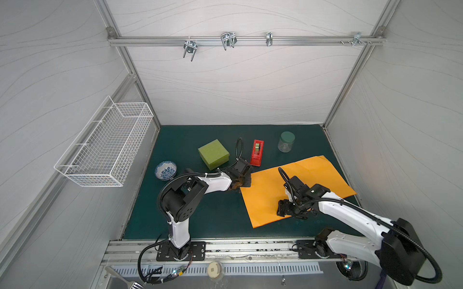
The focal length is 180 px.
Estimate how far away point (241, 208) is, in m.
0.875
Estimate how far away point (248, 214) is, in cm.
85.6
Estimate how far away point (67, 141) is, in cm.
58.4
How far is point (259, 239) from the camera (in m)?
0.791
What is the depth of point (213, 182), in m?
0.571
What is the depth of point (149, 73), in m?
0.982
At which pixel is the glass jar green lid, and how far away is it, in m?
(286, 140), 1.035 m
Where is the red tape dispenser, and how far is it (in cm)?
(256, 159), 99.3 cm
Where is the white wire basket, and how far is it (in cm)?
(102, 153), 69.6 cm
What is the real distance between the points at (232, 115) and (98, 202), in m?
0.831
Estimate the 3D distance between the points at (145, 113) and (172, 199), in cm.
45.1
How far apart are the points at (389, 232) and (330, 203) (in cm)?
14.6
